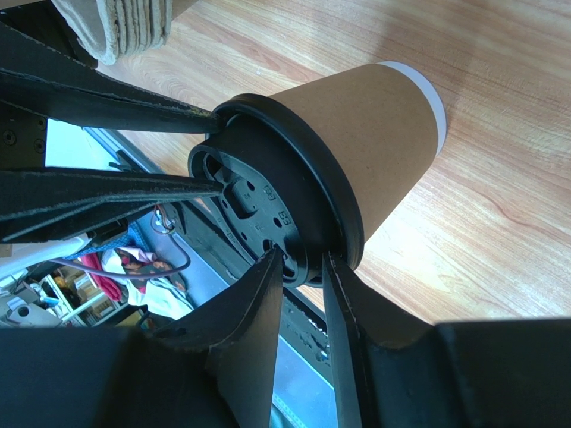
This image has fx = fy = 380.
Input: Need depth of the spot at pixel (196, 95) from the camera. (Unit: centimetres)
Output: Roughly 37.2 cm.
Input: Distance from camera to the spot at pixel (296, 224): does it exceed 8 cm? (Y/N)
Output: Y
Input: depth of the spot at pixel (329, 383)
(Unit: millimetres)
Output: The depth is 520 mm.
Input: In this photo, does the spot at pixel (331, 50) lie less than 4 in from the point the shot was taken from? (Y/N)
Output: N
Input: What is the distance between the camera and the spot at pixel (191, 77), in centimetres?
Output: That's 35.8 cm.
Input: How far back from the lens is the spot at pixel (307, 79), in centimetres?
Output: Its depth is about 24.3 cm.
